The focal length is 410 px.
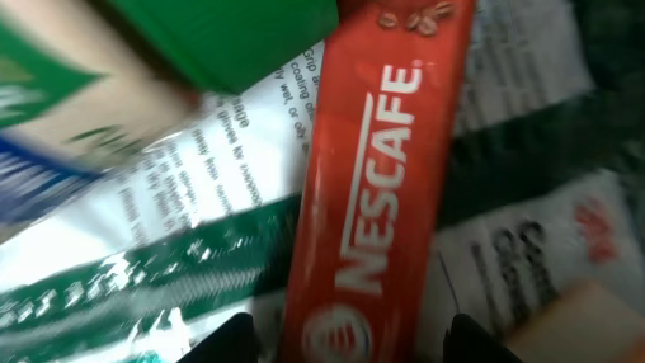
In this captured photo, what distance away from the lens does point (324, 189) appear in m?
0.09

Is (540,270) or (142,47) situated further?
(540,270)

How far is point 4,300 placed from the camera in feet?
0.34

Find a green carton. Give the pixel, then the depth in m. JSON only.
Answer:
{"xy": [219, 14], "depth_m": 0.052}

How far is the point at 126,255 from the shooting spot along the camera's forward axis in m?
0.10

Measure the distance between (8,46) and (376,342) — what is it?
82mm

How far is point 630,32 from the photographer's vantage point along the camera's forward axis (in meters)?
0.10

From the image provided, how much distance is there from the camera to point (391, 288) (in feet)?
0.30

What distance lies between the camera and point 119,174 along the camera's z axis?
98 millimetres

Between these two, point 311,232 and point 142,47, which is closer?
point 142,47

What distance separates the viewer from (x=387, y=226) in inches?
3.54

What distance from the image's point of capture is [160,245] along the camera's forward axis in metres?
0.10

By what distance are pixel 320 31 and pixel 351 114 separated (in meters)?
0.02

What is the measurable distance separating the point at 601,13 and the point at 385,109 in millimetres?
62

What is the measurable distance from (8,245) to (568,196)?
137 millimetres

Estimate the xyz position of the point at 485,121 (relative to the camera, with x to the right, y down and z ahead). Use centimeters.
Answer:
(4.0, -1.5, 9.9)

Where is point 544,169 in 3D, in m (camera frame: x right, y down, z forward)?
(0.056, -0.003, 0.100)
